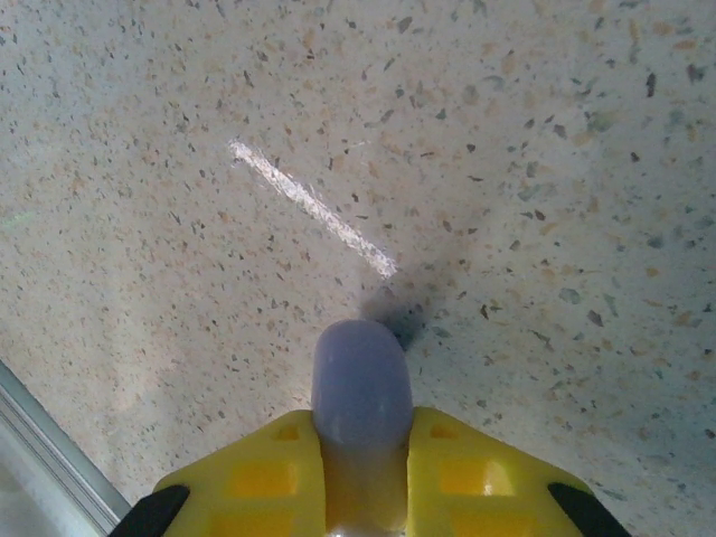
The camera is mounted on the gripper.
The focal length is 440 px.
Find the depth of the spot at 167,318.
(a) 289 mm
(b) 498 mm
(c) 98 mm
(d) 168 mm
(d) 168 mm
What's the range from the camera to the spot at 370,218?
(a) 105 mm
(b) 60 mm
(a) 105 mm
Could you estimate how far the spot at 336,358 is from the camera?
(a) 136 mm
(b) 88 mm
(b) 88 mm
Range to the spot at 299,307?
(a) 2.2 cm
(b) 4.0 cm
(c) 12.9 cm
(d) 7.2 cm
(c) 12.9 cm
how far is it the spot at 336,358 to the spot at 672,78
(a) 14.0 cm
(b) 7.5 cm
(b) 7.5 cm
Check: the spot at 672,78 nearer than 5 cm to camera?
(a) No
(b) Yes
(a) No
